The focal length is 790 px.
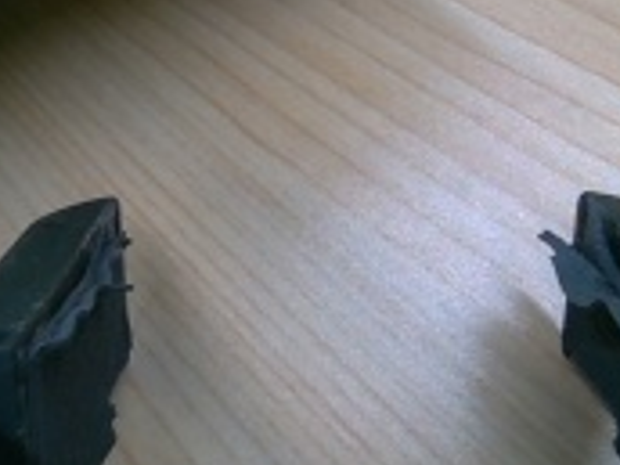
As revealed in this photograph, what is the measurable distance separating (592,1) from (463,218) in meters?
0.052

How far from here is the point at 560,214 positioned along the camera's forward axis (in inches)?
4.67

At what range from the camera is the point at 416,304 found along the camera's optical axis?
0.111 metres

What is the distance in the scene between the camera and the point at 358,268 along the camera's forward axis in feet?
0.373

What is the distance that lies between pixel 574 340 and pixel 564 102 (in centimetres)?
4.7

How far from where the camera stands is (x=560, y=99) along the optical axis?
0.421 feet

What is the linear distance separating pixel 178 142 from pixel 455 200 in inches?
1.73

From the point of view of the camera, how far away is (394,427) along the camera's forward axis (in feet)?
0.340

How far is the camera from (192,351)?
0.107m

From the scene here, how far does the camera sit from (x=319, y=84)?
0.421 feet

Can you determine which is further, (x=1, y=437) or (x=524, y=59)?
(x=524, y=59)

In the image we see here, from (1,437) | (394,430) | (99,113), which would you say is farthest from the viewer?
(99,113)

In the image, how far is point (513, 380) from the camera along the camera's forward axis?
0.351 feet

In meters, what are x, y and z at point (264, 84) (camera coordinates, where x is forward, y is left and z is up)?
(0.128, 0.007, 0.024)

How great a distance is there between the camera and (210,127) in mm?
124

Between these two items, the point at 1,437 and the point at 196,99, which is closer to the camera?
the point at 1,437

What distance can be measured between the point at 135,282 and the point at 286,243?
0.022 metres

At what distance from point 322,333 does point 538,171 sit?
0.043 m

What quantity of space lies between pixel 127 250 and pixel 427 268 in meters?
0.043

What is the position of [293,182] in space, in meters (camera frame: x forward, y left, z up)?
(0.120, 0.003, 0.008)

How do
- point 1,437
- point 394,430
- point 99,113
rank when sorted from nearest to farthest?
point 1,437 → point 394,430 → point 99,113

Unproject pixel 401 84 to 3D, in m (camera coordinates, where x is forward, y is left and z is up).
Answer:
(0.129, -0.015, 0.024)
